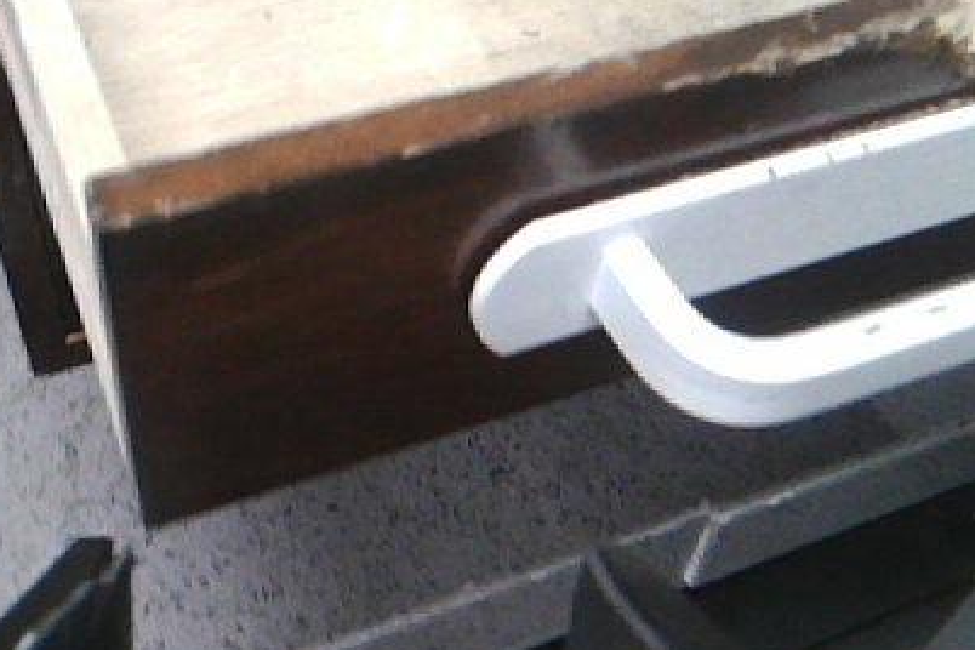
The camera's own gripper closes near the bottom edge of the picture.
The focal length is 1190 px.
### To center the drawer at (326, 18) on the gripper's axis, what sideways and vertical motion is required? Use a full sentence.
The alignment correction needed for the drawer at (326, 18) in the gripper's frame is 5 mm left and 30 mm up.

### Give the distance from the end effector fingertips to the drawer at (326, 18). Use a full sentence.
From the end effector fingertips to the drawer at (326, 18) it is 208 mm.

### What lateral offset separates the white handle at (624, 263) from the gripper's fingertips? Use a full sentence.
The lateral offset of the white handle at (624, 263) from the gripper fingertips is 42 mm right.

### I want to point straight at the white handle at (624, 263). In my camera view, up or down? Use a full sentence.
To line up on the white handle at (624, 263), the camera view shows the gripper should go up.

